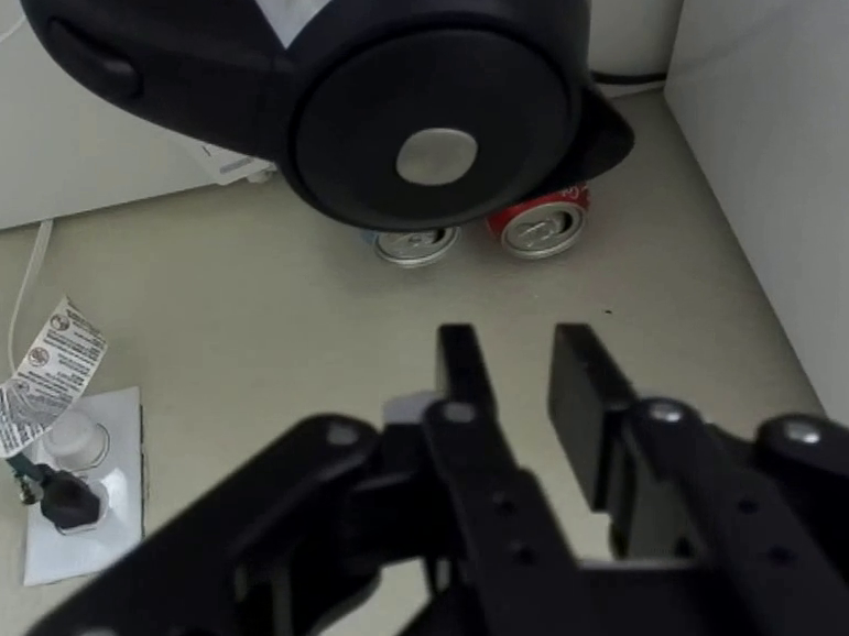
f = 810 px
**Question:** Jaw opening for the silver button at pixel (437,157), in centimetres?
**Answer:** roughly 2.6 centimetres

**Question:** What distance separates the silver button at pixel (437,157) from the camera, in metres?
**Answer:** roughly 0.260 metres

